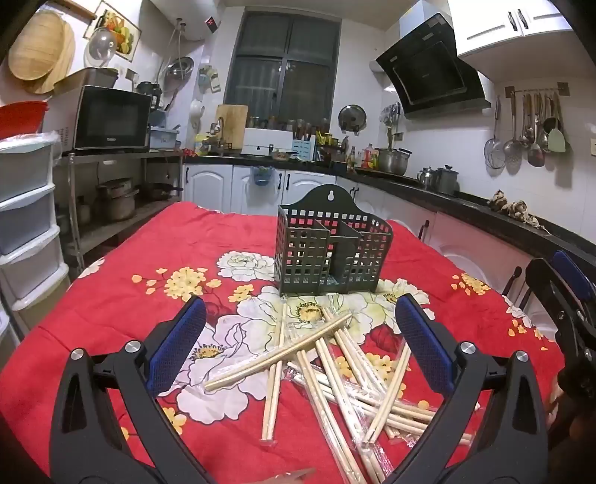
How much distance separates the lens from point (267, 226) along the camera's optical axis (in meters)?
0.627

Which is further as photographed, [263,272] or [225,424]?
[263,272]

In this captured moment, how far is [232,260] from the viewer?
0.410 m

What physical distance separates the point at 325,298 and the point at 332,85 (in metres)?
2.440

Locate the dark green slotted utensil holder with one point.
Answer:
(328, 253)

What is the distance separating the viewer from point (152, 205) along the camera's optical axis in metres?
1.290

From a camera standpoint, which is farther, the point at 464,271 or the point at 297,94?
the point at 297,94

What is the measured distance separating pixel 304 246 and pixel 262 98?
2.402 m

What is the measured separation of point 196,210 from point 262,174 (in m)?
1.081

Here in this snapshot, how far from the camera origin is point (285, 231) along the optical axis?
30.9 centimetres

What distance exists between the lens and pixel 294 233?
0.309 m

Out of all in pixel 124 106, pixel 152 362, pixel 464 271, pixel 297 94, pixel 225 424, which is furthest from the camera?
pixel 297 94

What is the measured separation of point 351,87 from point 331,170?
1.134m

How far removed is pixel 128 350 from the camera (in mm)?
58

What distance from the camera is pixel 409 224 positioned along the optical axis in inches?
31.89

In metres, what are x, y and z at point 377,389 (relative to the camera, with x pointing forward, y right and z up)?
(0.181, 0.080, -0.152)

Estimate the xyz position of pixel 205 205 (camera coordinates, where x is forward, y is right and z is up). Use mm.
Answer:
(1753, -746, 254)

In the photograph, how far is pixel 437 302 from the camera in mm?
344
